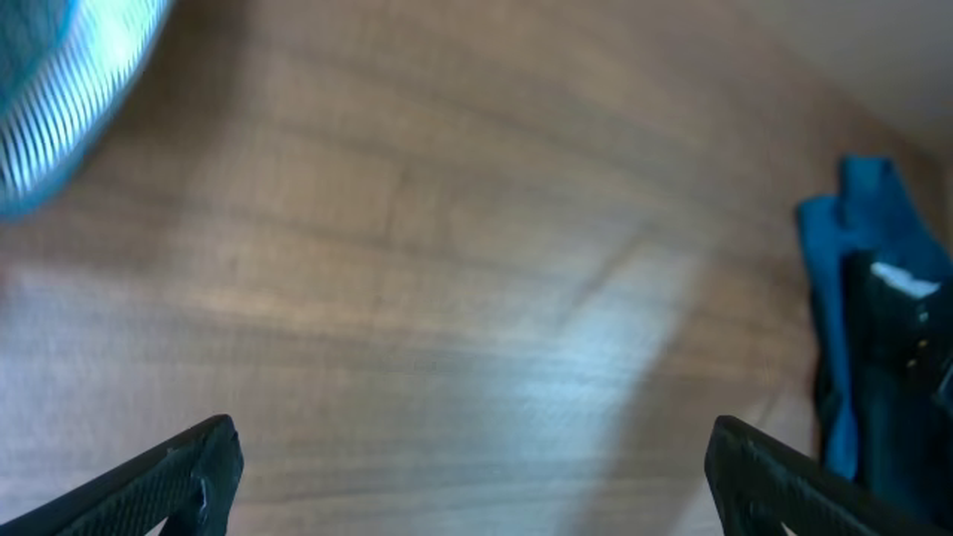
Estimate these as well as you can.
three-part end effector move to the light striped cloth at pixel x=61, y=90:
left: 129 mm / up: 57 mm / forward: 88 mm
